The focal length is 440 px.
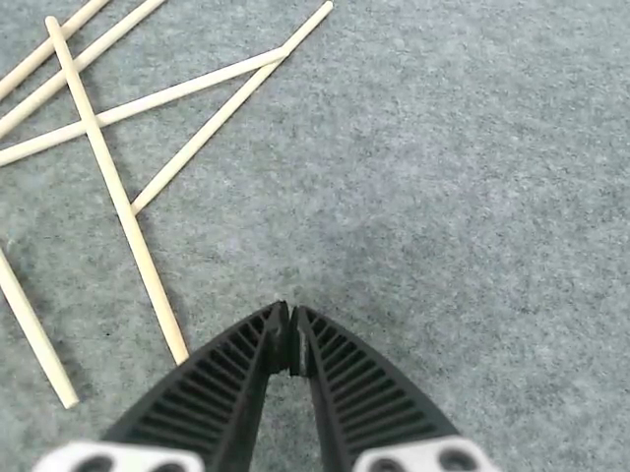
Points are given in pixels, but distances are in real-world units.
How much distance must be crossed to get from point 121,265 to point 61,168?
2.16 inches

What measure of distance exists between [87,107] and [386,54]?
0.165m

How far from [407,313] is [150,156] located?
0.135 meters

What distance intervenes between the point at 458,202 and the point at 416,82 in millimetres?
82

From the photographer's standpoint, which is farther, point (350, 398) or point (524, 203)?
point (524, 203)

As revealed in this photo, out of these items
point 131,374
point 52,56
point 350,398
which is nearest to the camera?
point 350,398

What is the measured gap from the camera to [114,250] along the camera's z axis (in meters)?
0.182

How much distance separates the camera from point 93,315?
169 mm

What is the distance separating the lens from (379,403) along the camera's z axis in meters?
0.092

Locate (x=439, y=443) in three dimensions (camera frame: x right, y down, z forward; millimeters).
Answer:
(20, 35, 75)

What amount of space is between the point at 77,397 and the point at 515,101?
26.5cm

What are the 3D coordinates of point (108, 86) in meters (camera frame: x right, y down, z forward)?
(-0.105, -0.074, 0.219)

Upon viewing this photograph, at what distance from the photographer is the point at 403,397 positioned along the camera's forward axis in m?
0.091

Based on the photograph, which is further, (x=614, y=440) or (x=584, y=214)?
(x=584, y=214)

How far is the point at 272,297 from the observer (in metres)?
0.184

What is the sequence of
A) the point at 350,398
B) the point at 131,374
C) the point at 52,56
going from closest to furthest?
the point at 350,398, the point at 131,374, the point at 52,56

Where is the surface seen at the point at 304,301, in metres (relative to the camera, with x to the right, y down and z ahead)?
(-0.008, 0.027, 0.186)

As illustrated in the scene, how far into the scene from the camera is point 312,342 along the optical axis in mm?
115

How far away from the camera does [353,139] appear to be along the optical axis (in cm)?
23.0

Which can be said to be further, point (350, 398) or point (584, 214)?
point (584, 214)

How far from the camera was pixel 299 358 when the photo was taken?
0.405ft

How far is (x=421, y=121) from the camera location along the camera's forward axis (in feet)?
0.800

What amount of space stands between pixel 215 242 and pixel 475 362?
121 mm
